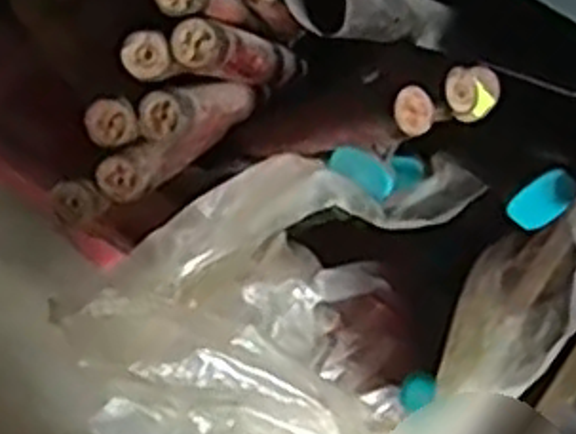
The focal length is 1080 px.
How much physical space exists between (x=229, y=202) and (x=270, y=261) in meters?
0.06

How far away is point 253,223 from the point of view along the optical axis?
20.83 inches

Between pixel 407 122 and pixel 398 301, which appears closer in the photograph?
pixel 407 122

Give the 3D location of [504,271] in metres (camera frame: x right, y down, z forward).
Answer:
(0.125, 0.031, 0.621)

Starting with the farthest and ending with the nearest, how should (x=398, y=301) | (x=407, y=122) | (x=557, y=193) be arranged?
(x=398, y=301) → (x=557, y=193) → (x=407, y=122)

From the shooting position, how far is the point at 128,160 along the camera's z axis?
52.3cm

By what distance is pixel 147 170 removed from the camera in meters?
0.53

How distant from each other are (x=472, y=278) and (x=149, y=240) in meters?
0.20

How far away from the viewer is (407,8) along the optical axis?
550mm

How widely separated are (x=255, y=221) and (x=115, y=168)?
0.239ft

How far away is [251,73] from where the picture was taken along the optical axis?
0.56 m

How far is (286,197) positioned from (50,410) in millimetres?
269

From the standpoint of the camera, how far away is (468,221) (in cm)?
69.9

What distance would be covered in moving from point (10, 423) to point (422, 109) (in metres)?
0.36

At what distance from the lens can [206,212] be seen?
0.52 m

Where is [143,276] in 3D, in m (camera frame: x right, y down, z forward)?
(-0.067, 0.027, 0.502)

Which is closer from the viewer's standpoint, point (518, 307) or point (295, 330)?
point (295, 330)

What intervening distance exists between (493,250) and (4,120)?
1.019 ft

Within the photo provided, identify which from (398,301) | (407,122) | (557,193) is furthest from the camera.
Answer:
(398,301)

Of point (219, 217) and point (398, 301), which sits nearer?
point (219, 217)

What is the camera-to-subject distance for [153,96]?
511 mm

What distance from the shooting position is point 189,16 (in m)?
0.51

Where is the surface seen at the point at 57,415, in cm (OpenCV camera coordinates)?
(-15.0, 12.9, 71.3)
